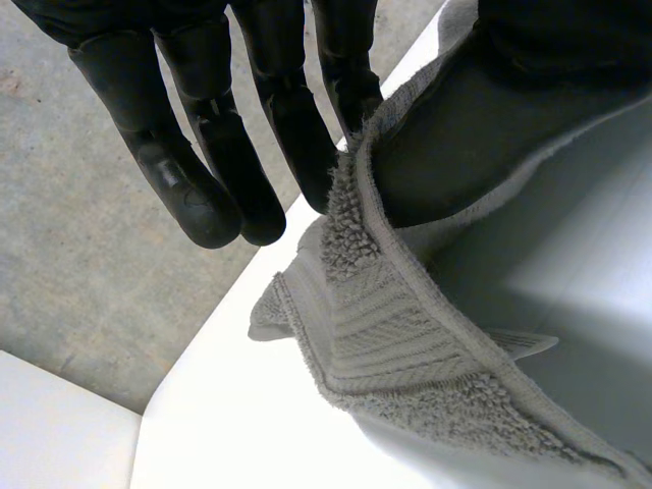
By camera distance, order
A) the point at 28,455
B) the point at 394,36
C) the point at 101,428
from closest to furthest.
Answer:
the point at 28,455 → the point at 101,428 → the point at 394,36

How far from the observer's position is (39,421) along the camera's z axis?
0.502 meters

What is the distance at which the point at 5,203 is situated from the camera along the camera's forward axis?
0.555 meters

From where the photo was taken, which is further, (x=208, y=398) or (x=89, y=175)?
(x=89, y=175)

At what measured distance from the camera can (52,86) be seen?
21.67 inches

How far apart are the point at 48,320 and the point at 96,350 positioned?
0.083 m

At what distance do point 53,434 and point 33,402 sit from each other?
60mm

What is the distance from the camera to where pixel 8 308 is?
1.894ft

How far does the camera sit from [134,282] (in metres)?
0.628

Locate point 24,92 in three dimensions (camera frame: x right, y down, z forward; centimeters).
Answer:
(-41.3, -21.3, 54.2)

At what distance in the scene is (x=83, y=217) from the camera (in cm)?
58.9

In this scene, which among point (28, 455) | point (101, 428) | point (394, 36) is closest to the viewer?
point (28, 455)

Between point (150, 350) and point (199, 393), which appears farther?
point (150, 350)

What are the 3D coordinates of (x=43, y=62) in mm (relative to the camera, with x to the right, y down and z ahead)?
(-388, -254, 543)

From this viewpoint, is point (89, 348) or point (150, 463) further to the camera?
point (89, 348)

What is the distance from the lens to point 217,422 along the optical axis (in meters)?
0.397

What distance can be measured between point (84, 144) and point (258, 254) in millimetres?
302

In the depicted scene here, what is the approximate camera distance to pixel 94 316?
0.617 m

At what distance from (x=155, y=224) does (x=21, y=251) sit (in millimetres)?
184

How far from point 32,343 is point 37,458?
8.17 inches

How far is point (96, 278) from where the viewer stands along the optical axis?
1.998ft

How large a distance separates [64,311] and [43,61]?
1.170ft

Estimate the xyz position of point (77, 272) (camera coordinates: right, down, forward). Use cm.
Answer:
(-37.6, 3.7, 59.9)
